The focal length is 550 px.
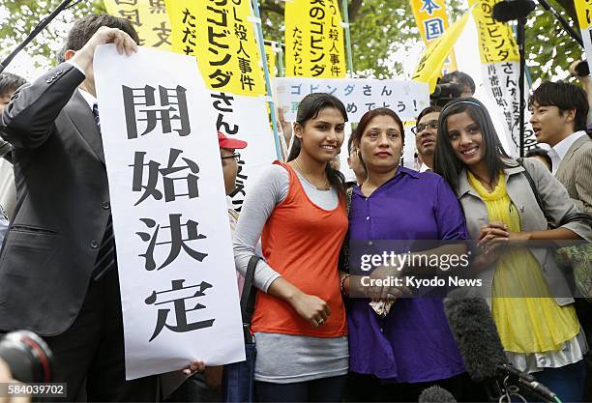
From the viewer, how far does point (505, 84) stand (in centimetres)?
619

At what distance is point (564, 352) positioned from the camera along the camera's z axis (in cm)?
229

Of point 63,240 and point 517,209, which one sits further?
point 517,209

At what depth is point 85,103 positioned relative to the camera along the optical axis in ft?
6.88

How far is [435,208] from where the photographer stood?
7.78 feet

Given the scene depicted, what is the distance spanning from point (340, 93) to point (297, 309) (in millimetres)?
2935

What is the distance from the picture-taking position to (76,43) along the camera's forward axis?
7.10 feet

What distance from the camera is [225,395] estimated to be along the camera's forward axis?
2223 mm

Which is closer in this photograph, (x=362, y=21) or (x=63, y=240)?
(x=63, y=240)

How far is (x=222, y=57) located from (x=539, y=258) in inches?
105

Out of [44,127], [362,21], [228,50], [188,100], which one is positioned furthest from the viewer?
[362,21]

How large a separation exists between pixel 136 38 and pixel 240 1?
2155 mm

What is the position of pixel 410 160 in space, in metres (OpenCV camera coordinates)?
(1.07, -0.38, 5.14)

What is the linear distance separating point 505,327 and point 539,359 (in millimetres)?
178

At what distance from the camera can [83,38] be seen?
7.07ft

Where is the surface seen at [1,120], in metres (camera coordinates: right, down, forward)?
(-1.01, -0.28, 1.88)

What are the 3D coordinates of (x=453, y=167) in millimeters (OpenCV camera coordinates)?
(722, -156, 2535)

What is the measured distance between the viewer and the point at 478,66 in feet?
21.8

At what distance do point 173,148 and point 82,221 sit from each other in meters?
0.43

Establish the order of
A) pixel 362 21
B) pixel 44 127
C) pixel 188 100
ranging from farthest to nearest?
pixel 362 21 > pixel 188 100 > pixel 44 127

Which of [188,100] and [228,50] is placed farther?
[228,50]

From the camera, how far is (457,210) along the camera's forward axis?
236 centimetres

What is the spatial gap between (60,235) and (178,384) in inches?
31.7
